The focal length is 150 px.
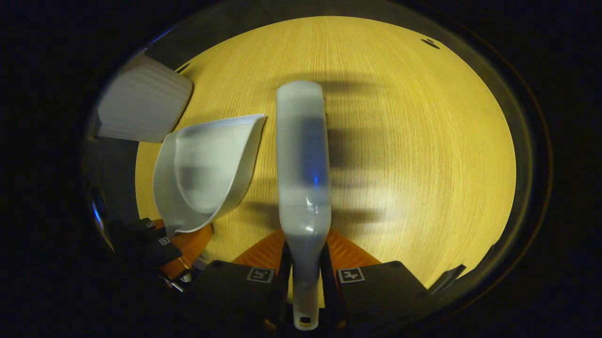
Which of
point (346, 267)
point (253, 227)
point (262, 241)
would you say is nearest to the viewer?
point (346, 267)

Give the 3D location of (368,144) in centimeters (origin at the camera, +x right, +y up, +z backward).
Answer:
(6.6, 3.1, -13.5)

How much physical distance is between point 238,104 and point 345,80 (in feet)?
0.47

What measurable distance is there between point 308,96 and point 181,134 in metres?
0.23

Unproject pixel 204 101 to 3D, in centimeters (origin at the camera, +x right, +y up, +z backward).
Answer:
(-16.9, 14.1, -19.2)

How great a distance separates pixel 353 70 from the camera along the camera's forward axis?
0.14 metres

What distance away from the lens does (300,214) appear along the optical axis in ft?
0.31

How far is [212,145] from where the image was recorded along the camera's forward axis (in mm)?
179

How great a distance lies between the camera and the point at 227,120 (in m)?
0.18

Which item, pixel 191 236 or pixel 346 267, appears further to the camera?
pixel 191 236

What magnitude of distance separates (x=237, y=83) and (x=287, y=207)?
0.22 metres

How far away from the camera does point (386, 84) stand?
0.13 m

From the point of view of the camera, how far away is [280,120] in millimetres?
100

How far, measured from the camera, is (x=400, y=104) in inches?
4.98

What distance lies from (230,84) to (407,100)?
25.3 centimetres

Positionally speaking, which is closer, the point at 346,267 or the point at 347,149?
the point at 346,267

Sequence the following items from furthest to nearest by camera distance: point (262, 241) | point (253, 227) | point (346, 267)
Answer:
point (253, 227) → point (262, 241) → point (346, 267)

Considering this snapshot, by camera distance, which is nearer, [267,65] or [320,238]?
[320,238]

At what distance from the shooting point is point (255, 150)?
0.15 m

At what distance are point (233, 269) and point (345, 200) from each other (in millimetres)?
119

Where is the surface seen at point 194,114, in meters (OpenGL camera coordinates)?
(-0.186, 0.115, -0.195)

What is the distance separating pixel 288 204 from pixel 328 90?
0.479 feet

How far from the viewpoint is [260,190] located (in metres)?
0.16
